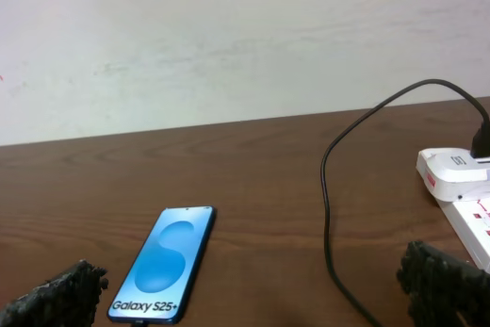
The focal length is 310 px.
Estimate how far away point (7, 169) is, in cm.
64.4
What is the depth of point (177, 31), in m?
0.551
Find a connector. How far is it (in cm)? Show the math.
Pixel: (483, 139)
Opposite edges: (480, 158), (486, 123)
Apparent span = sqrt((486 - 480)**2 + (158 - 123)**2) = 36 px
Real span ~ 3.4 cm
Distance = focal length * real span / apparent span = 310 * 3.4 / 36 = 29.3 cm
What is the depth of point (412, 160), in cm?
41.1
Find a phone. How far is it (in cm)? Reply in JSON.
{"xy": [151, 298], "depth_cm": 28.9}
